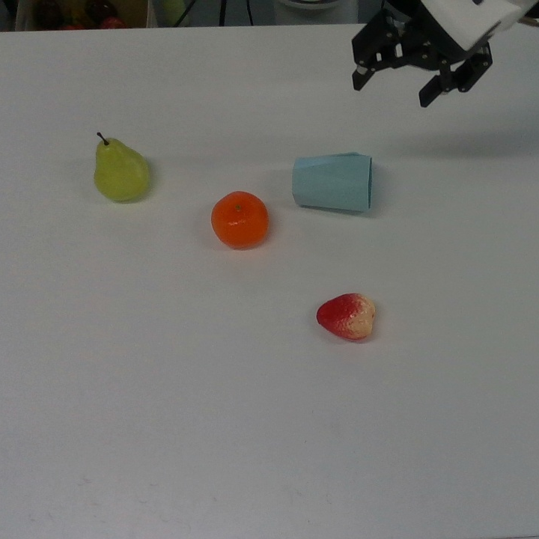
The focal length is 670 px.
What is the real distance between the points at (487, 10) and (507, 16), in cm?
3.0
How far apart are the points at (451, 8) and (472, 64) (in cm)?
16.4
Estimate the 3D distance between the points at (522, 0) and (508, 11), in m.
0.018
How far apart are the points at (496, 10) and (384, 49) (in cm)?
16.1
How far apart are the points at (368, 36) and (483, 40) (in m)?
0.118
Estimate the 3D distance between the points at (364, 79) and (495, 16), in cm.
18.9
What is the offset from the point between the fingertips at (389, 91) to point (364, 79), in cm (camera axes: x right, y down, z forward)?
-2.9, -0.2, -4.3
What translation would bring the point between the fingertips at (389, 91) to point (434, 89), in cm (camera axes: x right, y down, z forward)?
5.2, -0.2, -0.4
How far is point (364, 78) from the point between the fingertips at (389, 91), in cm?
5.3
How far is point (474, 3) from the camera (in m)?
0.586
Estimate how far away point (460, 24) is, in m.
0.583
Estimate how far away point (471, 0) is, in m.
0.585
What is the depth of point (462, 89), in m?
0.772
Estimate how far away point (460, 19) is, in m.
0.581
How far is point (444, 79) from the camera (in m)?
0.745
